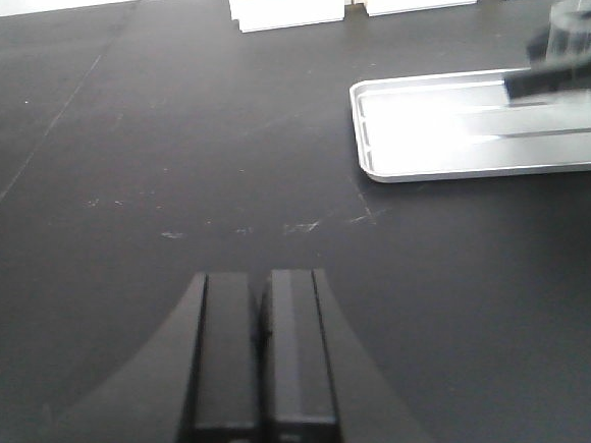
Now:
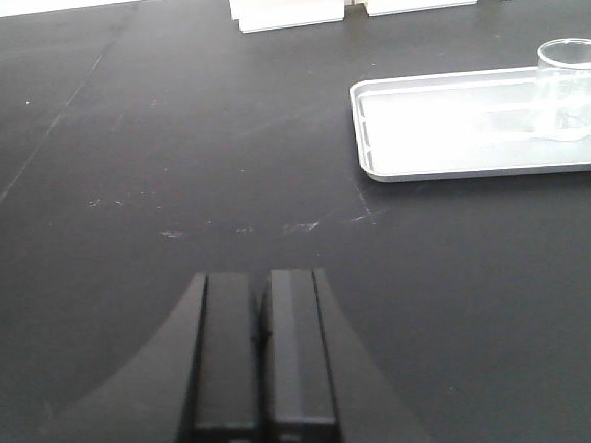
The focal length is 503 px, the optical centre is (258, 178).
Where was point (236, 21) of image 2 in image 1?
[236, 21]
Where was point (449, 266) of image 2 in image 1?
[450, 266]
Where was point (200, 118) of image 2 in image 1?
[199, 118]
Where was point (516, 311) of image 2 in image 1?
[517, 311]
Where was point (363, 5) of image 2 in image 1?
[362, 5]
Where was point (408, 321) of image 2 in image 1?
[408, 321]
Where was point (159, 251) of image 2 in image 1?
[159, 251]
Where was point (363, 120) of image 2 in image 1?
[363, 120]
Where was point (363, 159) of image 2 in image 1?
[363, 159]
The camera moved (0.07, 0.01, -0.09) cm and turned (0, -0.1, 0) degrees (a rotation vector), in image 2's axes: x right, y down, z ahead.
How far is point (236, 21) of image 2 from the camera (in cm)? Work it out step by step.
Same point in image 1: (236, 21)
Lens distortion: small
With the camera's turn undone = (236, 21) rotated by (0, 0.1, 0) degrees = (237, 21)
Parallax in x = 237 - 236 = 1 px, too small to triangulate
Estimated depth ≈ 67.2 cm
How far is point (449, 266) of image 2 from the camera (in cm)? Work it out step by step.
Same point in image 1: (450, 266)
Lens distortion: small
With the camera's turn undone = (450, 266) rotated by (0, 0.1, 0) degrees = (451, 266)
Parallax in x = 451 - 449 = 2 px, too small to triangulate
Estimated depth ≈ 28.8 cm
